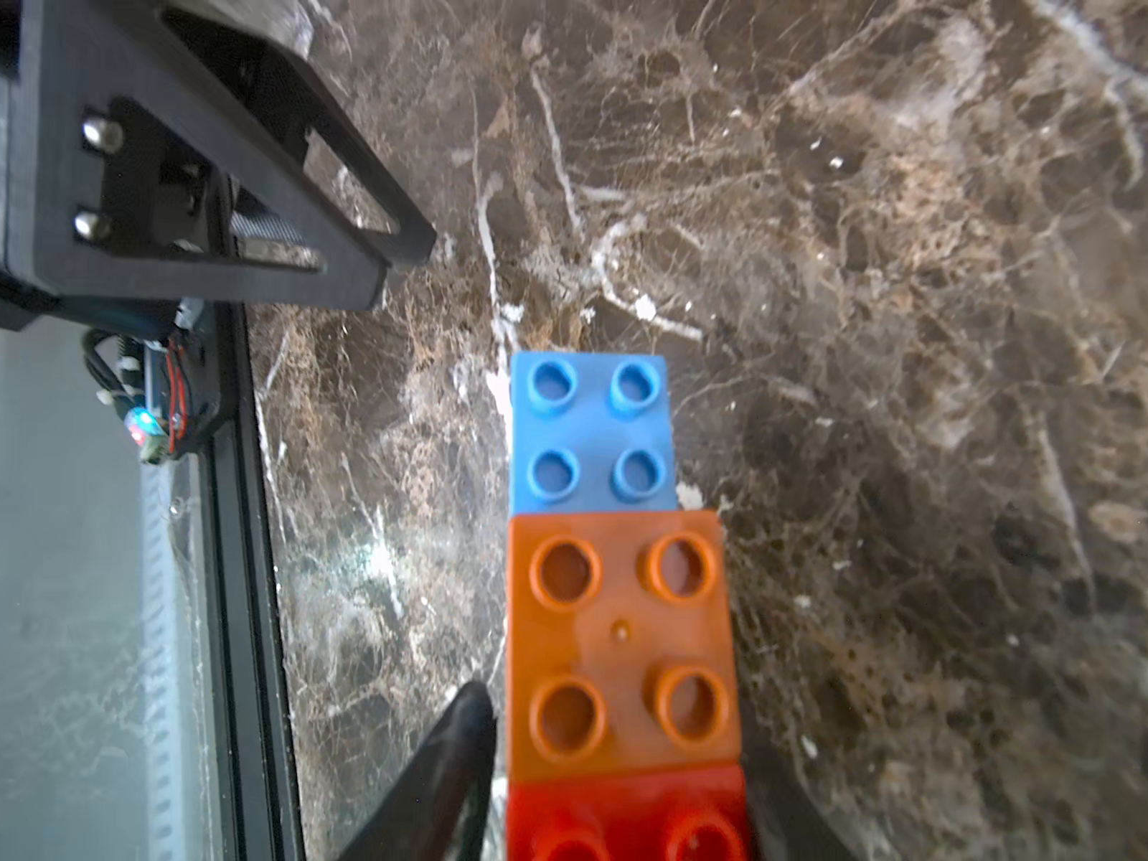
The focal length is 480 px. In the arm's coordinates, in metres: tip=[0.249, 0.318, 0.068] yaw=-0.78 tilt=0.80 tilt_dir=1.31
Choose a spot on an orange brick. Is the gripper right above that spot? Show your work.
Orange brick: at (620, 635)
Going straight down, the gripper lands at: (684, 647)
Gap right in the image ≈ 0.018 m, after correcting for the viewing angle (in raw pixels, the point is left of the landing spot)
Gap up in the image ≈ 0.018 m
Image right, in the arm's axes = (cos(yaw), sin(yaw)) = (cos(-0.78), sin(-0.78)) = (0.711, -0.703)
Image up, in the arm's axes = (-sin(yaw), cos(yaw)) = (0.703, 0.711)
Move = gap right * image right + gap up * image up = 0.018 * (0.711, -0.703) + 0.018 * (0.703, 0.711) = (0.025, 0.000) m
New position = tip + move = (0.249, 0.318) + (0.025, 0.000) = (0.274, 0.318) m
Length of the move = sqrt(0.025^2 + 0.000^2) = 0.025 m
Lined up (within 0.02 m)? 0.025 >= 0.02, so no
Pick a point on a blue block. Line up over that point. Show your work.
Blue block: at (591, 405)
Going straight down, the gripper lands at: (684, 647)
Gap right in the image ≈ 0.009 m, after correcting for the viewing angle (in raw pixels, the point is left of the landing spot)
Gap up in the image ≈ 0.052 m
Image right, in the arm's axes = (cos(yaw), sin(yaw)) = (cos(-0.78), sin(-0.78)) = (0.711, -0.703)
Image up, in the arm's axes = (-sin(yaw), cos(yaw)) = (0.703, 0.711)
Move = gap right * image right + gap up * image up = 0.009 * (0.711, -0.703) + 0.052 * (0.703, 0.711) = (0.043, 0.031) m
New position = tip + move = (0.249, 0.318) + (0.043, 0.031) = (0.292, 0.349) m
Length of the move = sqrt(0.043^2 + 0.031^2) = 0.053 m
Already lined up (within 0.02 m)? 0.053 >= 0.02, so no
